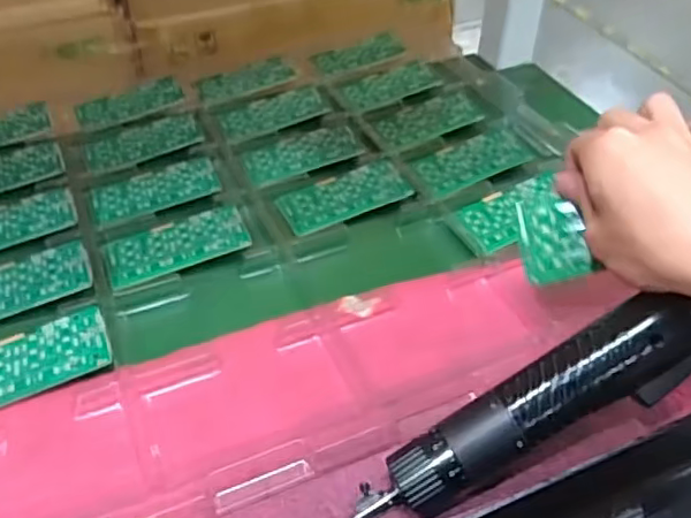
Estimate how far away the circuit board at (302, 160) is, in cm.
56.1
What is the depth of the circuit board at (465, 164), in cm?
55.3
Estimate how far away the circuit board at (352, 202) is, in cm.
51.8
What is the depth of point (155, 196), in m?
0.520
